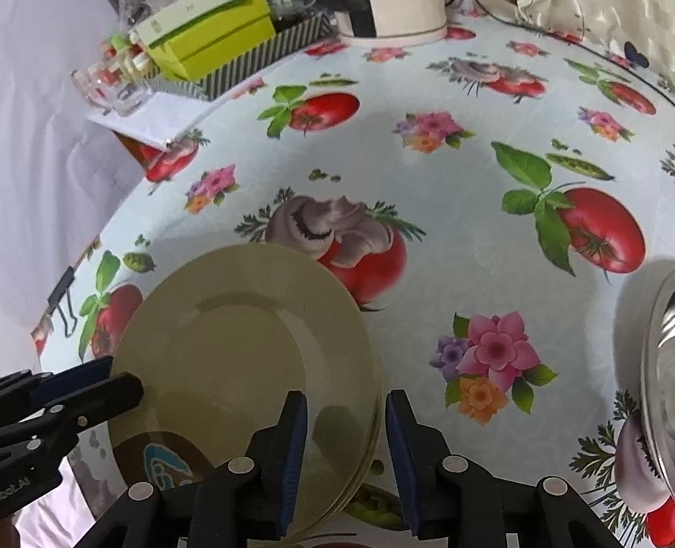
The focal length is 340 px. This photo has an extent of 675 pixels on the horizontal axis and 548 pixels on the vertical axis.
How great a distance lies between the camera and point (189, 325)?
0.517ft

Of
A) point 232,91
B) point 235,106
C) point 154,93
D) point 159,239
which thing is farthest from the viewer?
point 154,93

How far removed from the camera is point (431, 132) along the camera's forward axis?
9.18 inches

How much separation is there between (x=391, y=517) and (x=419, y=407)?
5.3 centimetres

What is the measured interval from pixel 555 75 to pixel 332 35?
329 mm

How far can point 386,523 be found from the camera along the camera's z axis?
0.381 ft

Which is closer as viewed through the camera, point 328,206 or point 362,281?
point 362,281

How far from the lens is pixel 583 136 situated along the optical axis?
203mm

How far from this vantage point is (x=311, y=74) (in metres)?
0.33

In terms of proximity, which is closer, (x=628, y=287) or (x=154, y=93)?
(x=628, y=287)

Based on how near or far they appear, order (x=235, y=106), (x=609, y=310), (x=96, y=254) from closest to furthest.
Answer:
(x=609, y=310) → (x=96, y=254) → (x=235, y=106)

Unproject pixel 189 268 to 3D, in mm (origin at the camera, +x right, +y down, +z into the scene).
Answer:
(-80, -4, 170)

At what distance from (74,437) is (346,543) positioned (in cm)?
13.3

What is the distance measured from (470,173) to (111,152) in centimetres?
106.6

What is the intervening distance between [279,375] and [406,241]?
0.10 metres

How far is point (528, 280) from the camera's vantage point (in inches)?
6.21

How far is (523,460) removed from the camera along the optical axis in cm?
11.5

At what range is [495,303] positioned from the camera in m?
0.16

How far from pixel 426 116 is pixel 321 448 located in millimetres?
248

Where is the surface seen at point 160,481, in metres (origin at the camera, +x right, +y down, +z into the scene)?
(-0.087, 0.096, 0.122)

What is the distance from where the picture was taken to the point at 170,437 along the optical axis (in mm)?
133

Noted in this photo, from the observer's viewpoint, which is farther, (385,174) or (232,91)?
(232,91)

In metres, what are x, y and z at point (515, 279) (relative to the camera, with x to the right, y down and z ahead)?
(0.094, 0.001, 0.160)
